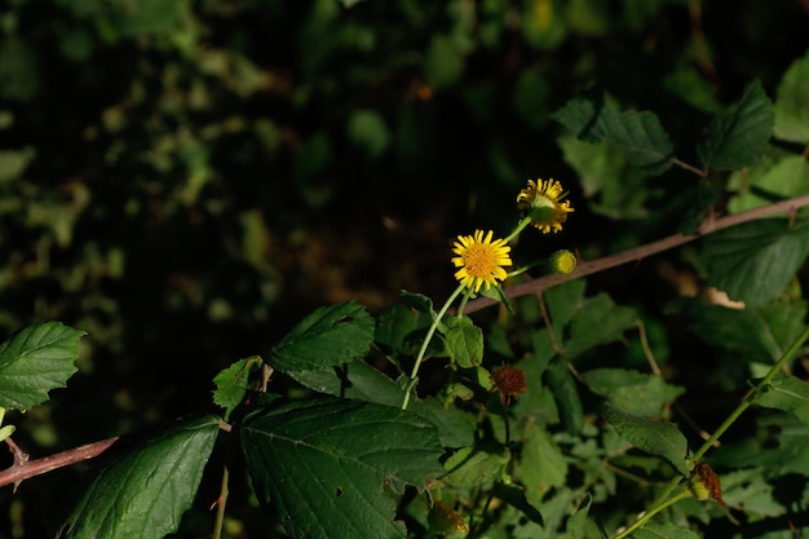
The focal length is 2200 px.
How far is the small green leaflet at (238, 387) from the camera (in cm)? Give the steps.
Opposite edges: (258, 355), (217, 406)
Real size ≈ 2.3 cm
Size in the image = √((258 - 217)² + (406 - 355)²) = 65 px
Depth = focal length × real size / size in the image = 2200 × 2.3 / 65 = 77.8 cm
